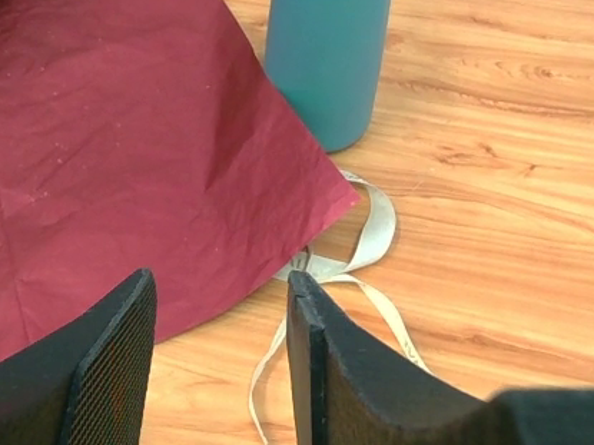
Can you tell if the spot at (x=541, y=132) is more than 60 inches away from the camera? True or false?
False
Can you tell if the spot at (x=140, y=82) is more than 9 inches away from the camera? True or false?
True
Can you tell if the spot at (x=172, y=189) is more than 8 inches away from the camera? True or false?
True
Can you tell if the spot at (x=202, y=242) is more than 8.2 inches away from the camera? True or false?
True
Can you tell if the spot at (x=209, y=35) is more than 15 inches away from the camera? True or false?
True
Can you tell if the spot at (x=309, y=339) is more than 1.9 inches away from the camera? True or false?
True
